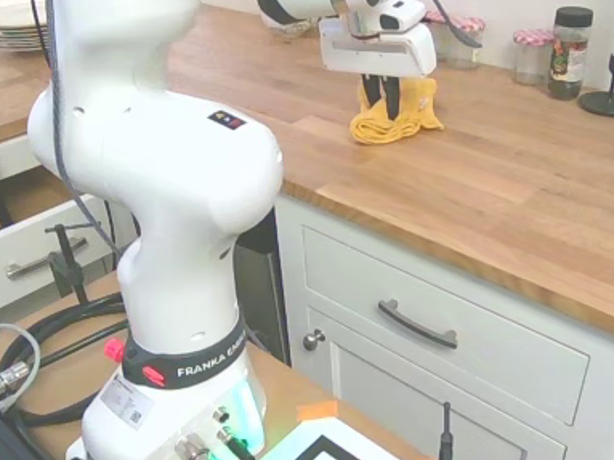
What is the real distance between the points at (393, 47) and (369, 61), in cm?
5.4
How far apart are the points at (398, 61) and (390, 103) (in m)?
0.087
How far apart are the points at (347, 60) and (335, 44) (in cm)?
3.1
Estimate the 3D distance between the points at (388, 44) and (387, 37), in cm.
2.2
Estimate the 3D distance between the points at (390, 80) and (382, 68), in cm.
2.7
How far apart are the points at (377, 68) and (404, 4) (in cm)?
10.7
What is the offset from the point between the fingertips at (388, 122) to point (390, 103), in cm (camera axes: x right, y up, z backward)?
0.1, 2.5, 4.1
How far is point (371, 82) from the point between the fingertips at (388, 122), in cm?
8.0
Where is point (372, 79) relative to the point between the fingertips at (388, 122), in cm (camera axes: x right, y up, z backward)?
-2.8, 6.2, 5.2
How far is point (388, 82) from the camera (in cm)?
100.0
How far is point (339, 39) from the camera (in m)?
0.998
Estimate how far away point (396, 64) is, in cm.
96.1
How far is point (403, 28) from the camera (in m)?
0.900
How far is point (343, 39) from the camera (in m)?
0.992
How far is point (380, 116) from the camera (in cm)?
105.2
